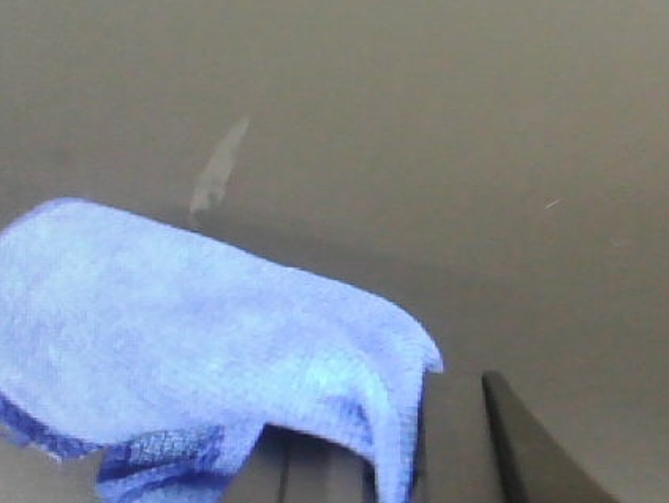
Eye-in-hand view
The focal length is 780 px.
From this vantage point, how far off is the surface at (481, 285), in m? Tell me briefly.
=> Along the camera's viewing axis, the surface at (481, 285) is 0.233 metres out.
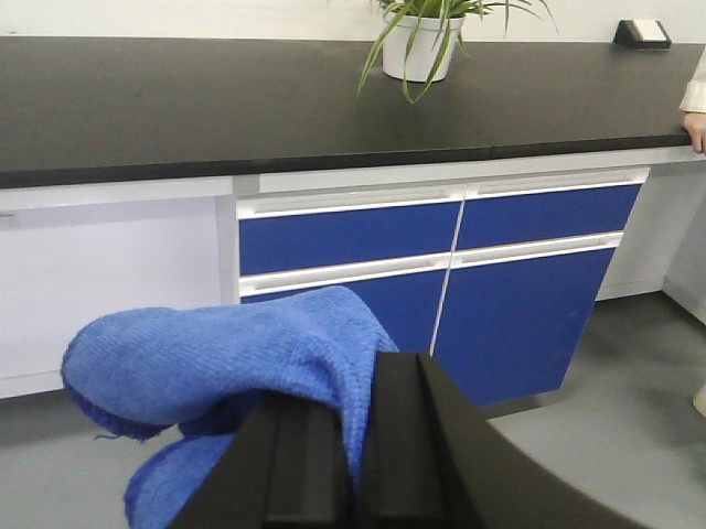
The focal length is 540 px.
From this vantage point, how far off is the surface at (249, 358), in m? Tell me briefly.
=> Along the camera's viewing axis, the surface at (249, 358) is 0.103 metres out.
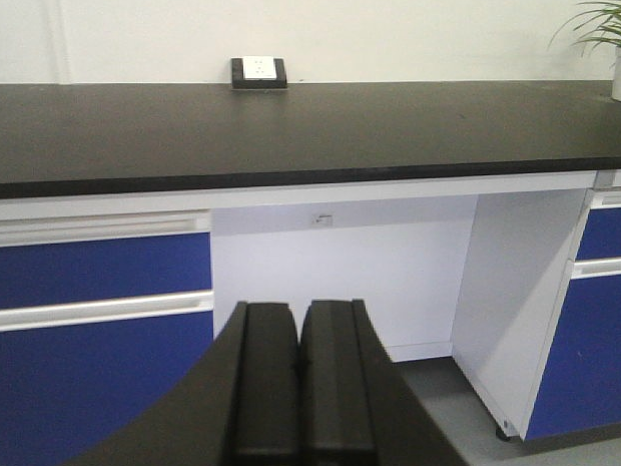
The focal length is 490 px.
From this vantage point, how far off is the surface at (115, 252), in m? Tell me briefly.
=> Along the camera's viewing axis, the surface at (115, 252) is 0.760 metres out.
